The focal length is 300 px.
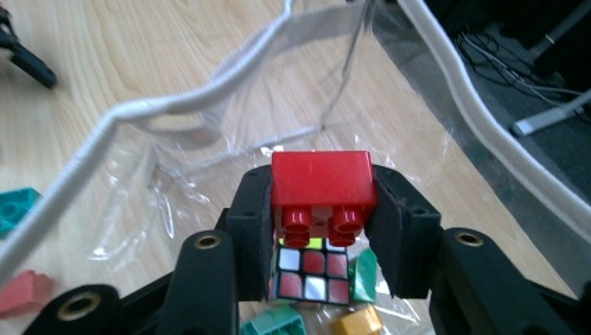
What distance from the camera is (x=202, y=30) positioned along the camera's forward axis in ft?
1.283

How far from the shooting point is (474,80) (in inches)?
58.63

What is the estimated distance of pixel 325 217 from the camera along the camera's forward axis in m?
0.094

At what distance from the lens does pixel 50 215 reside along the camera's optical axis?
0.290 ft

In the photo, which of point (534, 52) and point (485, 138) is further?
point (534, 52)

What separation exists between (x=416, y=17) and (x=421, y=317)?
25.9 centimetres

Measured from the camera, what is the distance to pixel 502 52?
1648 millimetres

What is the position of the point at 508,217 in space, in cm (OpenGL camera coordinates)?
(25.4, -5.9, -36.0)

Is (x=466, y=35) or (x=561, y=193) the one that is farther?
(x=466, y=35)

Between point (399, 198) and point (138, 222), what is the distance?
256mm

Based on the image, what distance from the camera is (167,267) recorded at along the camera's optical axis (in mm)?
257

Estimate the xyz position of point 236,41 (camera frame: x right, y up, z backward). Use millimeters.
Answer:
(-77, 165, -394)

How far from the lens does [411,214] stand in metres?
0.071

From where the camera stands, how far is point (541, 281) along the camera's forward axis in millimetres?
330

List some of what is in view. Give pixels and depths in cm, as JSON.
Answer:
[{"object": "red building brick", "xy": [321, 189], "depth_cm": 9.1}, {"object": "puzzle cube", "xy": [311, 274], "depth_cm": 22.3}]

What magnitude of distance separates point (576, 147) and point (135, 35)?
6.055 ft

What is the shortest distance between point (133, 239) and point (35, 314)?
8.0 cm

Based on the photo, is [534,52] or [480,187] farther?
[534,52]
